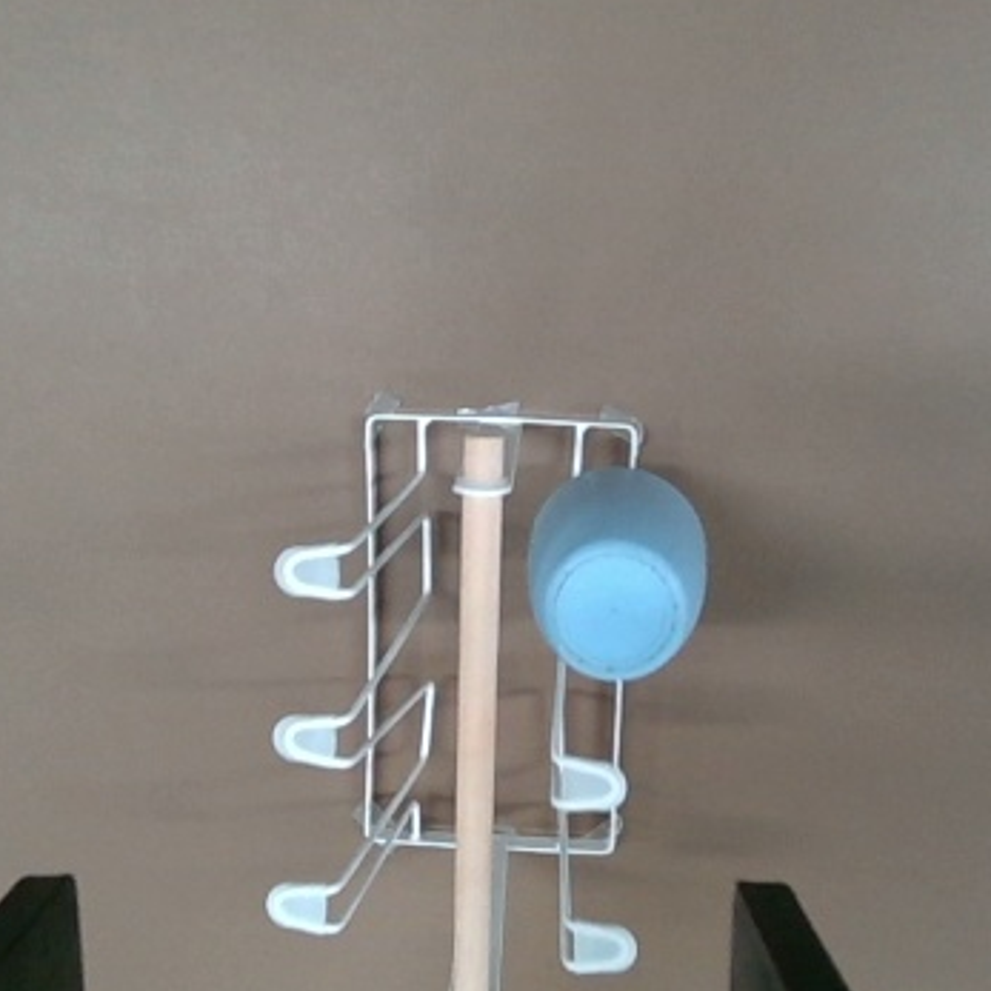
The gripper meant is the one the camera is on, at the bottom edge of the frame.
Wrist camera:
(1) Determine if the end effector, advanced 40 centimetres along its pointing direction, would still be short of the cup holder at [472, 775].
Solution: No
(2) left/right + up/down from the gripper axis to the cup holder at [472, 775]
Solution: Right 0.9 centimetres, down 4.7 centimetres
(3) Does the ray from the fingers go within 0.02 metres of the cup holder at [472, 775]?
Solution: No
